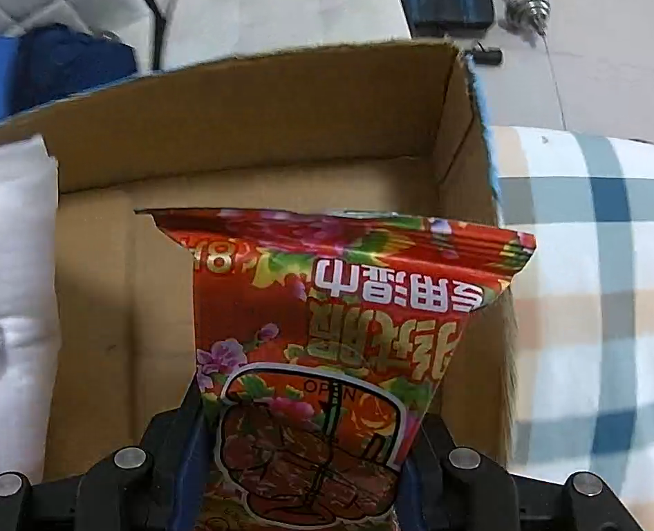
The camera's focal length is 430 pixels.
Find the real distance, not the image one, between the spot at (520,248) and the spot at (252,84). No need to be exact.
14 centimetres
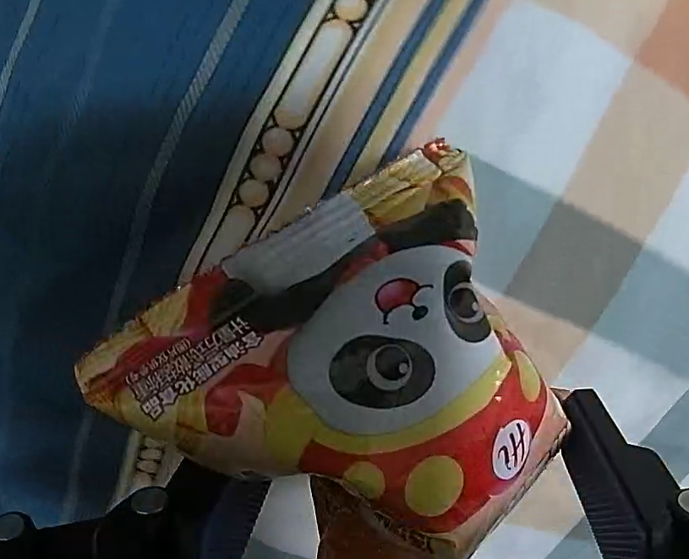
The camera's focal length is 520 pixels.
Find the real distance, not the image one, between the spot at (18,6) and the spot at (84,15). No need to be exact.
3 centimetres
